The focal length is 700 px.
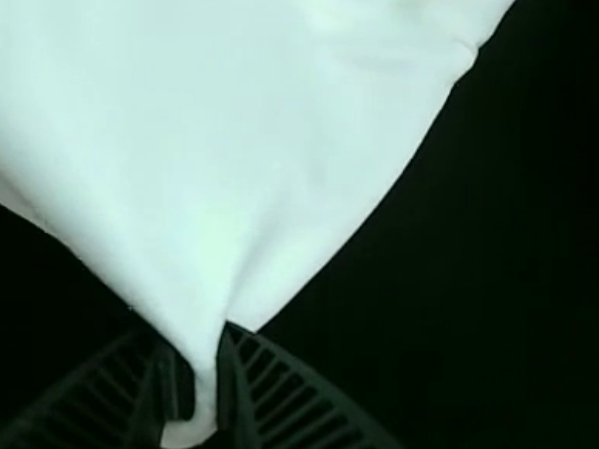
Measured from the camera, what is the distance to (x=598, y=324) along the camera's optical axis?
23.5cm

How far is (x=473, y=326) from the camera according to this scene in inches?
9.08

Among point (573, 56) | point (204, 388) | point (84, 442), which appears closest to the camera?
point (84, 442)

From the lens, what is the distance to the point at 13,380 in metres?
0.22

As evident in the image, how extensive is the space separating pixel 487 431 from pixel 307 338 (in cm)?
7.0

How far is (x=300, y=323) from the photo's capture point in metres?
0.22

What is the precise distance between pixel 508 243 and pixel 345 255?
0.163 ft

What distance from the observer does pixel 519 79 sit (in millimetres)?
206

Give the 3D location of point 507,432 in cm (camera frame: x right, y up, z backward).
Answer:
(6.9, -7.0, -24.5)

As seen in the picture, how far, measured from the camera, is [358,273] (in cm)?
22.1

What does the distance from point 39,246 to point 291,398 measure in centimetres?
12.8

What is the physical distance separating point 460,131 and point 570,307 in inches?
2.71

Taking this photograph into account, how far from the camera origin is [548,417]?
244 millimetres

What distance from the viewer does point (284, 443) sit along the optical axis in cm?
9.7

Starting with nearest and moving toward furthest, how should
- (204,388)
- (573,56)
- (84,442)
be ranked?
(84,442)
(204,388)
(573,56)

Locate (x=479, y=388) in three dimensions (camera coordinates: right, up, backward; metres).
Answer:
(0.058, -0.053, -0.238)

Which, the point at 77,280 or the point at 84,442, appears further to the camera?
the point at 77,280

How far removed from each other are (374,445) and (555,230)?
0.14m

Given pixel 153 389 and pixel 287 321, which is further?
pixel 287 321

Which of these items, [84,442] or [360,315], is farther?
[360,315]

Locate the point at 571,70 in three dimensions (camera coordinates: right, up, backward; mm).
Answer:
(76, 43, -207)

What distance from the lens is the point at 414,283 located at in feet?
0.73

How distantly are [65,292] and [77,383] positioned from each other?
113 millimetres
